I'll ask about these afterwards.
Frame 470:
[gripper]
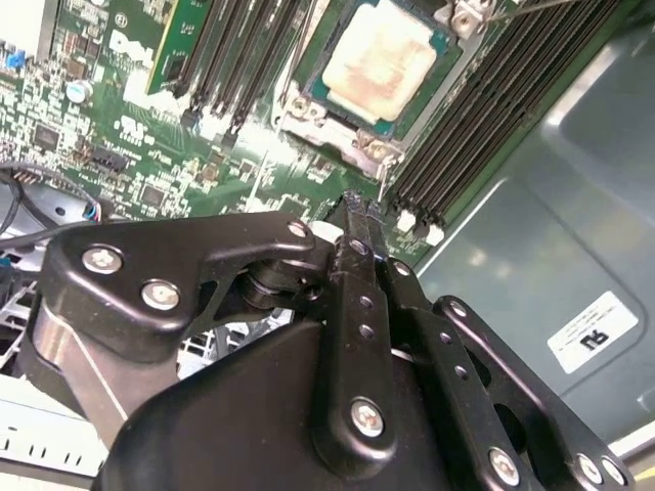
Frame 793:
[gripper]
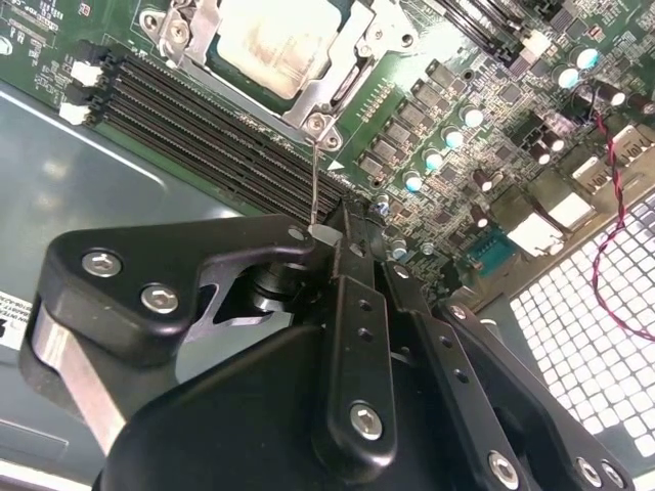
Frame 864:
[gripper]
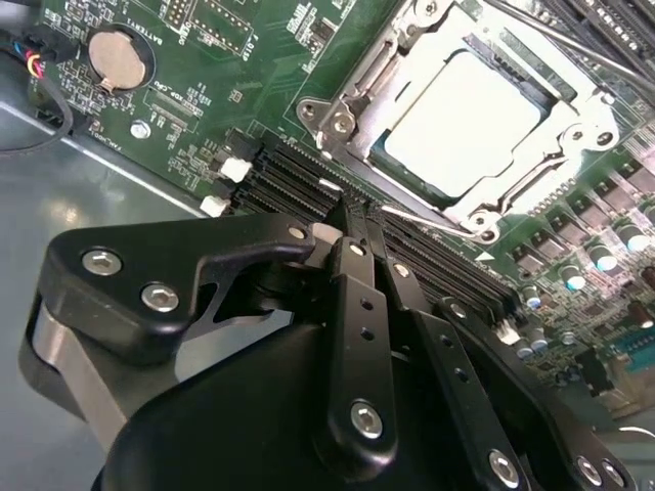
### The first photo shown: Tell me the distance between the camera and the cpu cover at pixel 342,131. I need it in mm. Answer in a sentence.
The camera's distance to the cpu cover at pixel 342,131 comes out to 206 mm.

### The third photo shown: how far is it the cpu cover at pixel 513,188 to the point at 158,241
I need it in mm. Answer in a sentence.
The estimated distance from the point at 158,241 to the cpu cover at pixel 513,188 is 133 mm.

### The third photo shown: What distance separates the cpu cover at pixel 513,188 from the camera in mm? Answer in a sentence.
From where the picture was taken, the cpu cover at pixel 513,188 is about 158 mm away.

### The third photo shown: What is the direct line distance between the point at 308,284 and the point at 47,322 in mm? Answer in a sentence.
In the real scene, the point at 308,284 and the point at 47,322 are separated by 62 mm, point to point.

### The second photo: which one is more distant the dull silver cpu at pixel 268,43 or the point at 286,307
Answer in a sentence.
Of the dull silver cpu at pixel 268,43 and the point at 286,307, the camera is farther from the dull silver cpu at pixel 268,43.

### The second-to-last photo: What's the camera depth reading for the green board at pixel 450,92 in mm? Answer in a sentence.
The depth of the green board at pixel 450,92 is 184 mm.

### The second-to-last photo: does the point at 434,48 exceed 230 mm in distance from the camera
No

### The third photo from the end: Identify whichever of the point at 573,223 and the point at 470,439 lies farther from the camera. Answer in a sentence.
Comparing the point at 573,223 with the point at 470,439, the object at greater depth is the point at 573,223.

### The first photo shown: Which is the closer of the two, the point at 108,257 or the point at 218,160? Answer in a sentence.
Between the point at 108,257 and the point at 218,160, the one more in the foreground is the point at 108,257.

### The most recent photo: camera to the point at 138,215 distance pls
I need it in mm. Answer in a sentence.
The camera's distance to the point at 138,215 comes out to 161 mm.

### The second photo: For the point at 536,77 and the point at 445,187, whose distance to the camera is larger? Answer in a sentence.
Comparing the point at 445,187 and the point at 536,77, the more distant object is the point at 445,187.

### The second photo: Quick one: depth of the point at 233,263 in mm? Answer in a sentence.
The distance between the lens and the point at 233,263 is 92 mm.

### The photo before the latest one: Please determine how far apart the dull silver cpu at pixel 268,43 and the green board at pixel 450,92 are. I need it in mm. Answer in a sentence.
The distance of the dull silver cpu at pixel 268,43 from the green board at pixel 450,92 is about 83 mm.

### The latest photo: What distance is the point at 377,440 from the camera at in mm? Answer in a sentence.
Measured from the camera, the point at 377,440 is 60 mm away.

